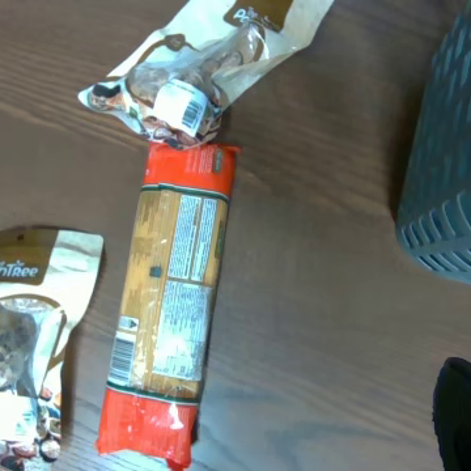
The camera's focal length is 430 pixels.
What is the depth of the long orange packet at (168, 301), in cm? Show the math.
Real size ≈ 8.0 cm
Opposite edges: (123, 295), (211, 308)
Size in the image = sqrt((211 - 123)^2 + (308 - 295)^2) = 89 px
Depth = focal length * real size / size in the image = 430 * 8.0 / 89 = 38.7 cm
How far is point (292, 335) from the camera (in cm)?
39.0
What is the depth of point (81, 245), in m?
0.409
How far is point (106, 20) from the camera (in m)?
0.462
